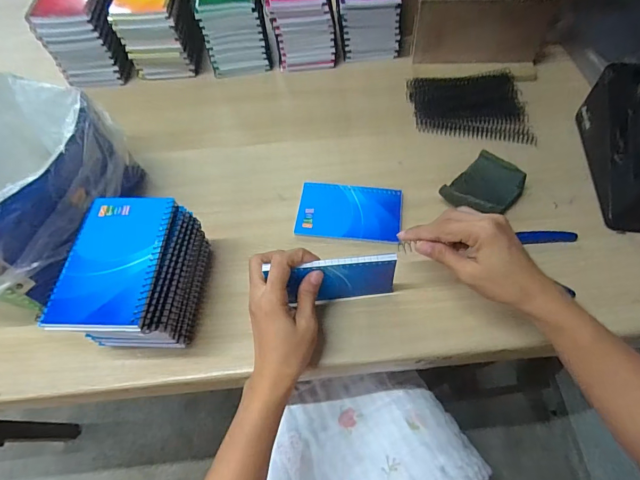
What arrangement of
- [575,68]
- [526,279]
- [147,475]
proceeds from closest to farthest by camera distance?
[526,279] → [575,68] → [147,475]

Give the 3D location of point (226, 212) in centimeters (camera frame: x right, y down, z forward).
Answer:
(-11.8, -3.6, 49.7)

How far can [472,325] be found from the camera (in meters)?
0.401

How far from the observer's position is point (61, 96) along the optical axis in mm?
441

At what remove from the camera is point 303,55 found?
0.635 metres

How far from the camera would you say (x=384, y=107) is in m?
0.586

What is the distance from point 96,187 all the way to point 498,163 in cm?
48.2

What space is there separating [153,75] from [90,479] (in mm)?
1205

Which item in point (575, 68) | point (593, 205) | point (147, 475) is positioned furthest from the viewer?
point (147, 475)

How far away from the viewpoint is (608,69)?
0.470 m

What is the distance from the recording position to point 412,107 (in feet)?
1.907

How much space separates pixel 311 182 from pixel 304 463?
36.4 centimetres

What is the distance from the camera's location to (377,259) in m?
0.366

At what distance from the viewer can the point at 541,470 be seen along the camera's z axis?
109.7cm

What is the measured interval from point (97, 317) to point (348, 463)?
13.72 inches

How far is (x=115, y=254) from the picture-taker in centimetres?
36.4

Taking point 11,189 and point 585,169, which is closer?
point 11,189

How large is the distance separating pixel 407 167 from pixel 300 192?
0.501 feet

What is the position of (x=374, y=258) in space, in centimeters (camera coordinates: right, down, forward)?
(5.3, 1.7, 36.6)

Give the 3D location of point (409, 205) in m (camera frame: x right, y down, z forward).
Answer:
(0.118, -0.045, 0.491)

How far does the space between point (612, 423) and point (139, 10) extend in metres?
0.754

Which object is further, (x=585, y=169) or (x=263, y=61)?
(x=263, y=61)

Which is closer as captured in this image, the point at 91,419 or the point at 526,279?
the point at 526,279
